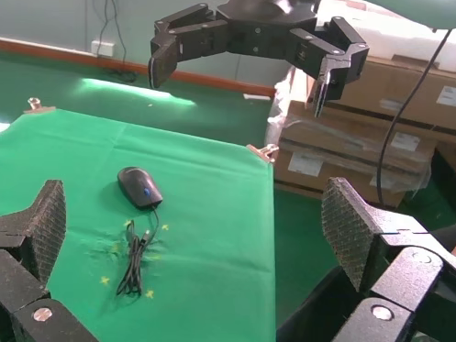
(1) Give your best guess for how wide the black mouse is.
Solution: For the black mouse, the width is 58 mm.
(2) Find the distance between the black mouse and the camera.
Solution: The z-distance from the camera to the black mouse is 728 mm.
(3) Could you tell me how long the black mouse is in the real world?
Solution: Measured end to end, the black mouse is approximately 96 mm.
